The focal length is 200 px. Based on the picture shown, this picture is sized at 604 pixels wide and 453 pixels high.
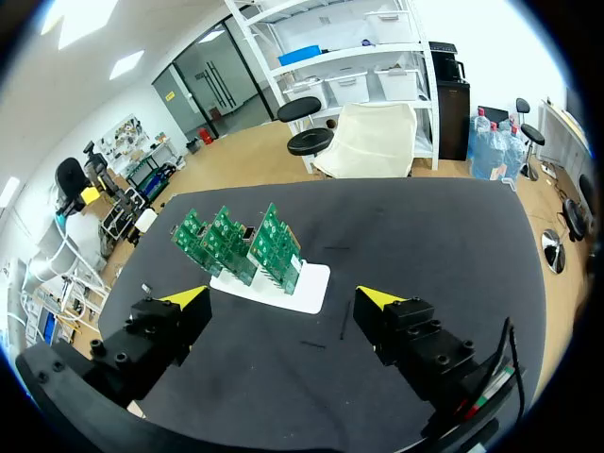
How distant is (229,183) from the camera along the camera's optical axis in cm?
228.7

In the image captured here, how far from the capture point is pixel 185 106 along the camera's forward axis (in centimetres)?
336.3

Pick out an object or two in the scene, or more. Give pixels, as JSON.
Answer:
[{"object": "boards", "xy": [243, 243]}]

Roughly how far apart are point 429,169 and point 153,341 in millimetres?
1664

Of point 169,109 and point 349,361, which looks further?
point 169,109

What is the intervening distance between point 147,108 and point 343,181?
4.798 m

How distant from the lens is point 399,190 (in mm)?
344

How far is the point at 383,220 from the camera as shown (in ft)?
1.041

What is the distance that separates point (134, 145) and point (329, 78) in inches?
155.99

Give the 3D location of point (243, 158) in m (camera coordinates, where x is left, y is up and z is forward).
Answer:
(0.660, 0.880, 2.669)

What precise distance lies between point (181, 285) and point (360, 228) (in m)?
0.404

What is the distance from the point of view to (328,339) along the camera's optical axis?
22.6cm

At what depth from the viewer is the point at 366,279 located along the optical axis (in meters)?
0.263

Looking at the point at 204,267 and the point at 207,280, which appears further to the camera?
the point at 207,280

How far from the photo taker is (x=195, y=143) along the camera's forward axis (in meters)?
3.957

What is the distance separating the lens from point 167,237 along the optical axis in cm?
56.8

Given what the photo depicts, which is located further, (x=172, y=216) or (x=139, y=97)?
(x=139, y=97)

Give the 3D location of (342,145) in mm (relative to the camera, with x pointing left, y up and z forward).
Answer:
(-311, 445, 1104)
